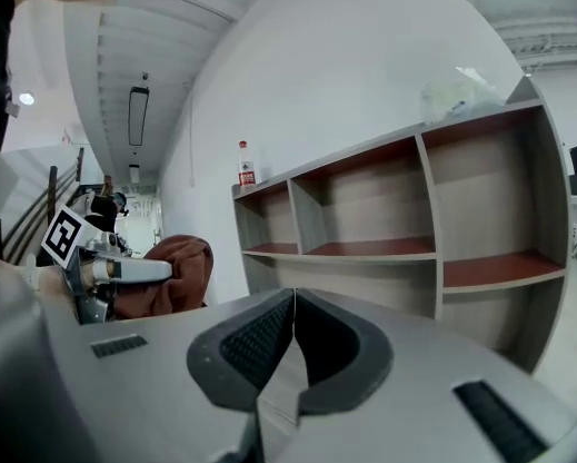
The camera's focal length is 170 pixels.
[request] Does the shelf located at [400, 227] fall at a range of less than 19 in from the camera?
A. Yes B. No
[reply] A.
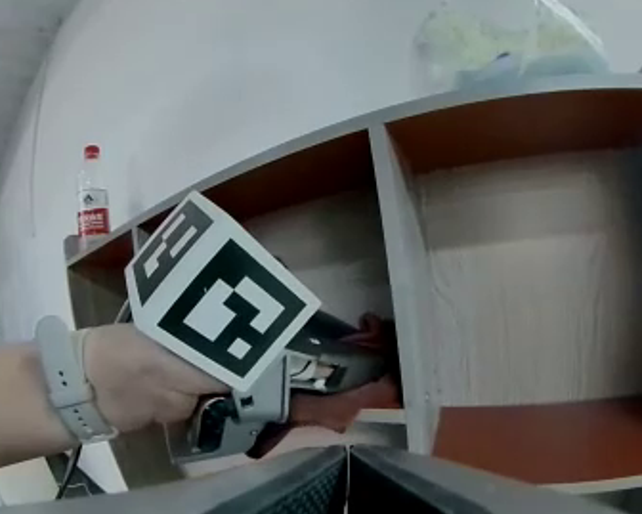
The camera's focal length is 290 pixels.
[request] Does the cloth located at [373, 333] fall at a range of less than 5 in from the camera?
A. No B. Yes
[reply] A.
